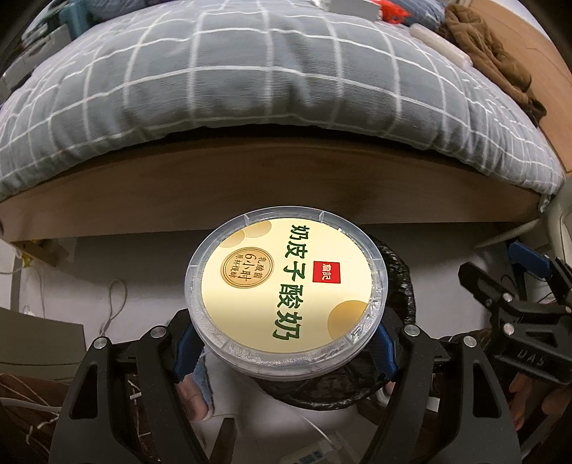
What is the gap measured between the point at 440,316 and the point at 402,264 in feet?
1.49

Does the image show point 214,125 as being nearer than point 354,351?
No

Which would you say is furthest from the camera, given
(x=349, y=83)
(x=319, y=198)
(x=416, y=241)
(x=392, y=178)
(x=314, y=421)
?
(x=416, y=241)

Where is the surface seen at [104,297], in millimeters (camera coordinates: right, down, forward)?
(-533, 188, 473)

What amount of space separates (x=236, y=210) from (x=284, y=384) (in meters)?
0.25

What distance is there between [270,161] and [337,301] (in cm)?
15.4

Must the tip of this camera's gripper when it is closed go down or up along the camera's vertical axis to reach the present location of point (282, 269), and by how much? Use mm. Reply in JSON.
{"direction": "up", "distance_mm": 20}

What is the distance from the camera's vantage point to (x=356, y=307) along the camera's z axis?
0.08m

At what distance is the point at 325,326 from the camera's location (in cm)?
7.3

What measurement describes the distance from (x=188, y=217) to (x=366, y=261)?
25.2 cm

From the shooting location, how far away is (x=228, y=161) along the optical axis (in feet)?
0.62

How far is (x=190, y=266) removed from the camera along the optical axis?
9.4 centimetres

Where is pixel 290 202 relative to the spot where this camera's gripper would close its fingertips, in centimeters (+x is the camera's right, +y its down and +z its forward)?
(0.8, -7.4, 14.3)

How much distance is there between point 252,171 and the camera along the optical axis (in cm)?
20.8

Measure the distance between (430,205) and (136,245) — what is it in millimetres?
728

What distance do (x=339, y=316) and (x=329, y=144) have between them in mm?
157

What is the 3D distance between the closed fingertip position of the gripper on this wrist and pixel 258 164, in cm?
12.5

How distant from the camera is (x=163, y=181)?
199 mm

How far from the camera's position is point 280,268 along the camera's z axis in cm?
9.1

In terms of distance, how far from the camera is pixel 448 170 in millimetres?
212

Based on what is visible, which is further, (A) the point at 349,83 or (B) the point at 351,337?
(A) the point at 349,83

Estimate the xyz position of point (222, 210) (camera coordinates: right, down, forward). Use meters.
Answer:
(-0.078, -0.031, 0.272)

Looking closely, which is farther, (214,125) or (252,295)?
(214,125)

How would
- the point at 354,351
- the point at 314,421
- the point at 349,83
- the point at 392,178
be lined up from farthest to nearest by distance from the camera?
1. the point at 314,421
2. the point at 392,178
3. the point at 349,83
4. the point at 354,351

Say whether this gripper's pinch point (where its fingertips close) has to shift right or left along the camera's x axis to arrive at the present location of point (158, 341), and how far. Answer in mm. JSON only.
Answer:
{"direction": "left", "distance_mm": 47}

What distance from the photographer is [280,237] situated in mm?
105

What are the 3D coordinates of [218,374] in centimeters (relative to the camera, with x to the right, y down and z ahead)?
(-15.9, 34.4, 44.1)
